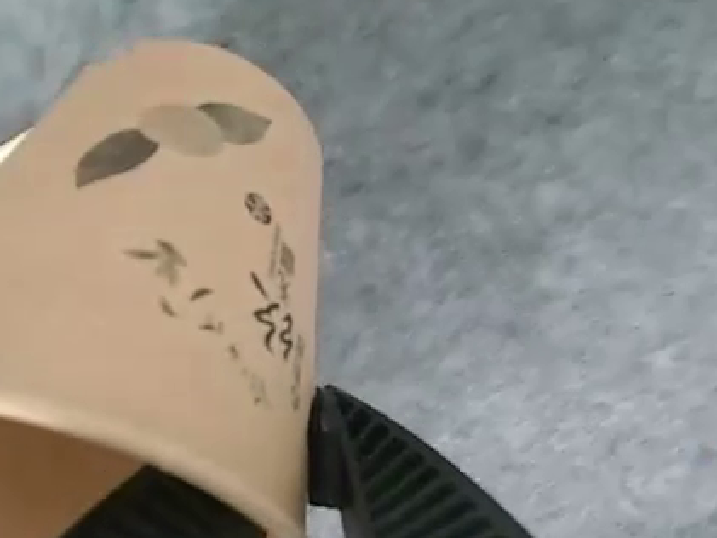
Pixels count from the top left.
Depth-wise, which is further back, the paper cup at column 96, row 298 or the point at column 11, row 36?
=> the point at column 11, row 36
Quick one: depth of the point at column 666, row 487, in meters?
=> 0.255 meters
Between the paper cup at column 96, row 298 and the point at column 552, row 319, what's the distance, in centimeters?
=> 16.2 centimeters
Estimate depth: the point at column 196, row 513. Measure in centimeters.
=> 9.8 centimeters
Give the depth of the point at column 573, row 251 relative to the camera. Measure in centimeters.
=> 22.0 centimeters
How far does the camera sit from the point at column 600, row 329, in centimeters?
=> 23.1 centimeters
